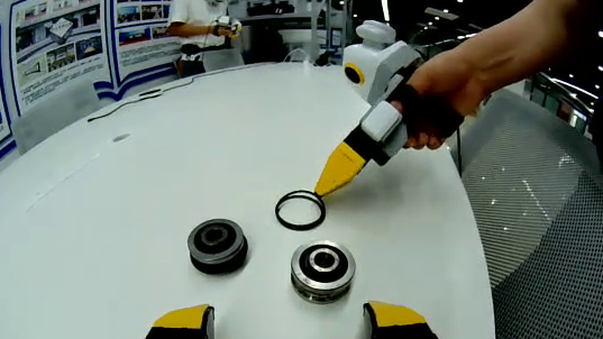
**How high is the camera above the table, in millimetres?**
The camera is at 138 mm.

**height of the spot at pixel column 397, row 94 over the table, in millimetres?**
It's 104 mm up.

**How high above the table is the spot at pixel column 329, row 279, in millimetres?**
It's 18 mm up.

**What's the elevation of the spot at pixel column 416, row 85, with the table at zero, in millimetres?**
It's 114 mm up.

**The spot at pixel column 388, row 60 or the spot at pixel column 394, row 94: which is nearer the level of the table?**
The spot at pixel column 394, row 94 is lower.

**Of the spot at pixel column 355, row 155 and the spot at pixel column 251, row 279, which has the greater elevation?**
It's the spot at pixel column 355, row 155.

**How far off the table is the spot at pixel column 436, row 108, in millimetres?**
Its height is 95 mm.

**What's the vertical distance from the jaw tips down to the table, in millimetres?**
The drop is 22 mm.

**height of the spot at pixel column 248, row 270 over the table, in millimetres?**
It's 0 mm up.

